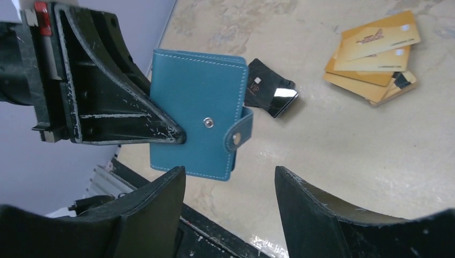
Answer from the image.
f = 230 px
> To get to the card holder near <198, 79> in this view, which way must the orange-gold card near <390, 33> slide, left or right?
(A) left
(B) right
A
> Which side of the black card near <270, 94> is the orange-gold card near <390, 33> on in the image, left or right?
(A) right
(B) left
A
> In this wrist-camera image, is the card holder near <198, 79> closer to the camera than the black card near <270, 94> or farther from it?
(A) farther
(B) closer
B
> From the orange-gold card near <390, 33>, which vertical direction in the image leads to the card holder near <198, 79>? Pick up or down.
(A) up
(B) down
B
